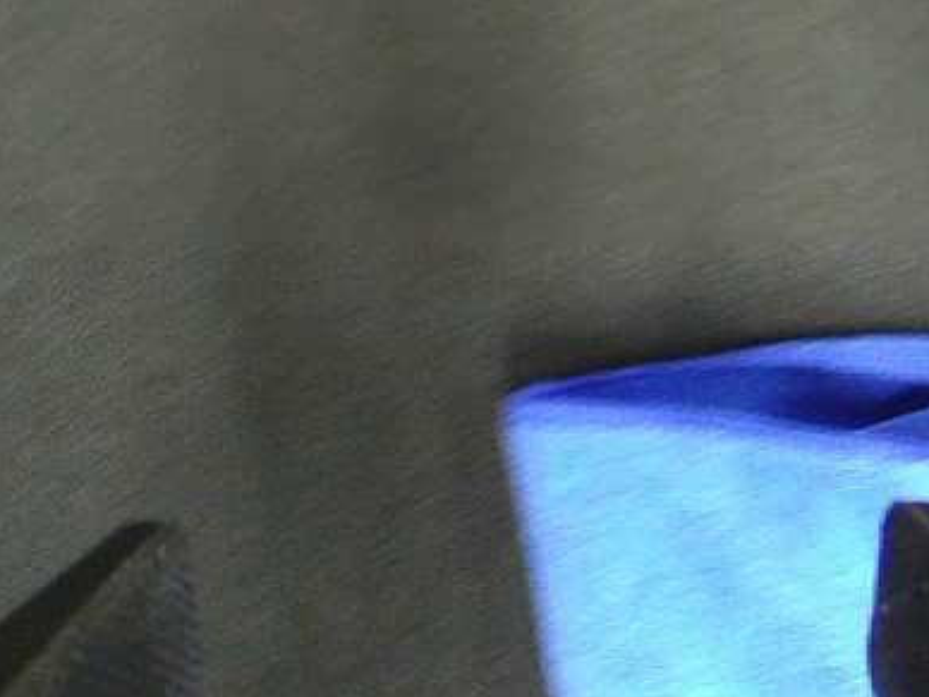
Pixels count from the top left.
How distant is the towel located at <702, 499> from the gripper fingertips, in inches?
8 inches.

